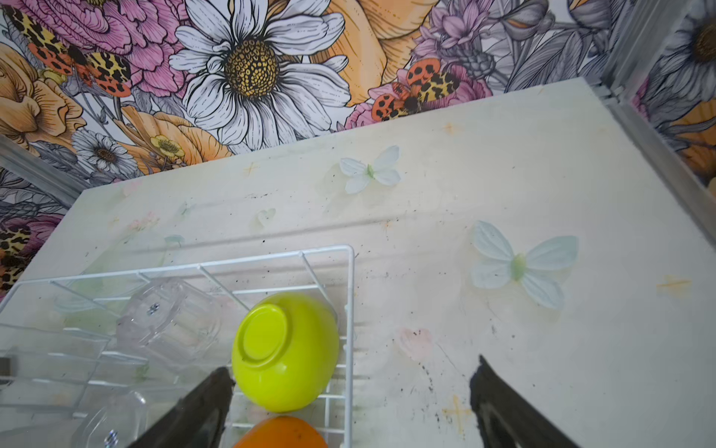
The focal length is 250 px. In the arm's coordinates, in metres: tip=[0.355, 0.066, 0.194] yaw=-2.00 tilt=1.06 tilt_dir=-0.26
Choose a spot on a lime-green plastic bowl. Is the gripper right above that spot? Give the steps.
Lime-green plastic bowl: at (284, 353)
Spot straight below the gripper: (401, 397)
Gap right in the picture ≈ -0.089 m
Gap up in the picture ≈ 0.029 m
Picture right, in the arm's axes = (cos(yaw), sin(yaw)) = (cos(-2.00), sin(-2.00)) = (-0.416, -0.909)
Picture up, in the arm's axes = (-sin(yaw), cos(yaw)) = (0.909, -0.416)
Move = gap right * picture right + gap up * picture up = -0.089 * (-0.416, -0.909) + 0.029 * (0.909, -0.416) = (0.063, 0.069) m
New position = tip + move = (0.355, 0.066) + (0.063, 0.069) = (0.418, 0.135) m
Length of the move = sqrt(0.063^2 + 0.069^2) = 0.093 m
Lined up (within 0.02 m)? 0.093 >= 0.02, so no
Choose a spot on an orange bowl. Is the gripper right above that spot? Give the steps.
Orange bowl: at (282, 431)
Spot straight below the gripper: (401, 397)
Gap right in the picture ≈ -0.098 m
Gap up in the picture ≈ -0.024 m
Picture right, in the arm's axes = (cos(yaw), sin(yaw)) = (cos(-2.00), sin(-2.00)) = (-0.416, -0.909)
Picture up, in the arm's axes = (-sin(yaw), cos(yaw)) = (0.909, -0.416)
Move = gap right * picture right + gap up * picture up = -0.098 * (-0.416, -0.909) + (-0.024) * (0.909, -0.416) = (0.019, 0.099) m
New position = tip + move = (0.355, 0.066) + (0.019, 0.099) = (0.374, 0.165) m
Length of the move = sqrt(0.019^2 + 0.099^2) = 0.101 m
Lined up (within 0.02 m)? 0.101 >= 0.02, so no
